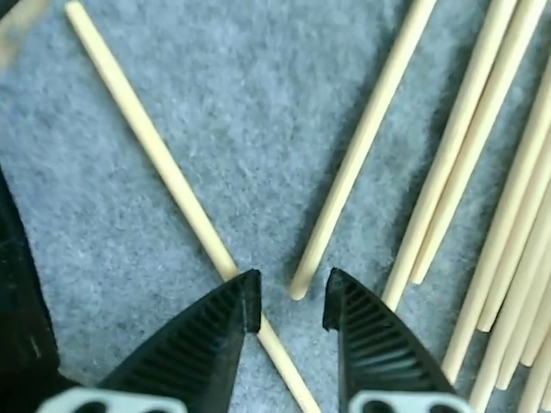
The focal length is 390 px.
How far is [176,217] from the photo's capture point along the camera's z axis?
0.395 feet

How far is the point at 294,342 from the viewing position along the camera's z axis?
0.134 meters

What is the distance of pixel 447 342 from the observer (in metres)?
0.136

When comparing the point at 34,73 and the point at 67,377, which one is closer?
the point at 34,73

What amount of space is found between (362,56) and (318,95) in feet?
0.052

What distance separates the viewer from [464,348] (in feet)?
0.433

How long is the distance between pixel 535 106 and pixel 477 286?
5.7 centimetres

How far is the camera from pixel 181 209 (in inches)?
4.70

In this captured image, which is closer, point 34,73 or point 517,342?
point 34,73

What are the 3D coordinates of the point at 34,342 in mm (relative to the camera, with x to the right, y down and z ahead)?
(-84, 45, 130)

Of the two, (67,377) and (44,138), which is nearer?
(44,138)

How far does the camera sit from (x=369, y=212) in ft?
0.396

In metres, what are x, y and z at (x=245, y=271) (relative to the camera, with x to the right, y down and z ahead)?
(-0.013, 0.020, 0.123)

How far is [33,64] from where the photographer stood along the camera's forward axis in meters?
0.106

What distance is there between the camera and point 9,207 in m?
0.117

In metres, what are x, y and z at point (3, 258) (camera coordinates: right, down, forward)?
(-0.086, 0.016, 0.119)

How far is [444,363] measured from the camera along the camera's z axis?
5.35 inches

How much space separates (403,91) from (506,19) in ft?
0.102

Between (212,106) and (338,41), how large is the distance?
0.039 meters

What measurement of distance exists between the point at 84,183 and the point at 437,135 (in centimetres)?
10.5

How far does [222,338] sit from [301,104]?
66 mm
